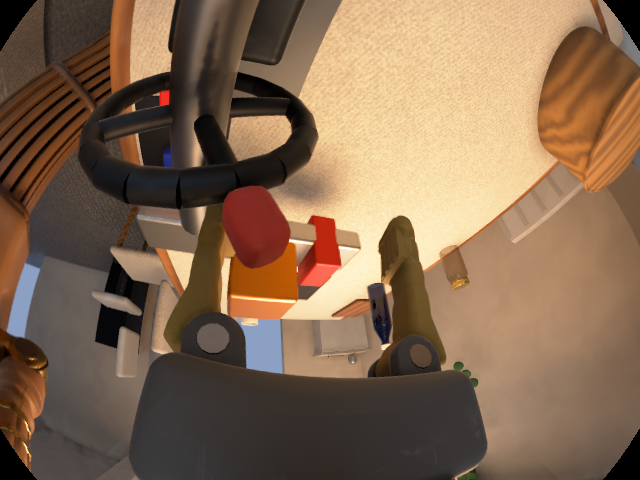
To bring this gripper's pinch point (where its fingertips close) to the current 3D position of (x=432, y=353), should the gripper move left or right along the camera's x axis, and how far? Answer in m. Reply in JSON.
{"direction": "right", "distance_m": 0.041}

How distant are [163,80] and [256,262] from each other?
119 millimetres

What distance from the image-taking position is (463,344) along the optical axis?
1.609 m

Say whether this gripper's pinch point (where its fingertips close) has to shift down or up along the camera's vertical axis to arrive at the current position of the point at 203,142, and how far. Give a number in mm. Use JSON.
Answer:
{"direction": "up", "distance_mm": 18}

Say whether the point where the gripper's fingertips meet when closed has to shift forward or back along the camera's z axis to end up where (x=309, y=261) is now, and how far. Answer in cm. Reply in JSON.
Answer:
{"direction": "forward", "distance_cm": 17.7}

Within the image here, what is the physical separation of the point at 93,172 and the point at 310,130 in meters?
0.082

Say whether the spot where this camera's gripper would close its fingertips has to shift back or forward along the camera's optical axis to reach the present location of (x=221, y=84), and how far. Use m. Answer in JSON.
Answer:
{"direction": "back", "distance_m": 0.072}

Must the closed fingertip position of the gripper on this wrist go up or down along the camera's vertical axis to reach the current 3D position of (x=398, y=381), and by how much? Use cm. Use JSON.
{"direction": "down", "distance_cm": 4.9}

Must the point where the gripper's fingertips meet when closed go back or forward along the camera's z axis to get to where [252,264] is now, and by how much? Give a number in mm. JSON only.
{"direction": "back", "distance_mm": 82}

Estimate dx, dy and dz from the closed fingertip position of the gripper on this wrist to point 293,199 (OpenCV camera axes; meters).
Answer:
(-0.047, -0.060, 0.272)

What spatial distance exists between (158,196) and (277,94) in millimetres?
89

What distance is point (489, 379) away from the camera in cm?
124.0

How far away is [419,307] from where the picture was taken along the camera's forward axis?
0.274ft

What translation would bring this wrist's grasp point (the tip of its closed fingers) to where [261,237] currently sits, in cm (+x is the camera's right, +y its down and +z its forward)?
(-1.0, 1.5, -8.7)

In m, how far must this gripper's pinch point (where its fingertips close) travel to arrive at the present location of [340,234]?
0.200

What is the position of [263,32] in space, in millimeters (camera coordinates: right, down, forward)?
(-25, -91, 66)

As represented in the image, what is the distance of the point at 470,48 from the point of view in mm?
168

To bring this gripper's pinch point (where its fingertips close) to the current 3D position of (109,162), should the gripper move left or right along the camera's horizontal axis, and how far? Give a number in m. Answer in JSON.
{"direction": "left", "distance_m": 0.059}

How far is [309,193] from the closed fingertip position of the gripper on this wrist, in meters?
0.272

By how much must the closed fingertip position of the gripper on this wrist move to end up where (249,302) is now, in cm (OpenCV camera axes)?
(-7.5, 8.4, 9.7)
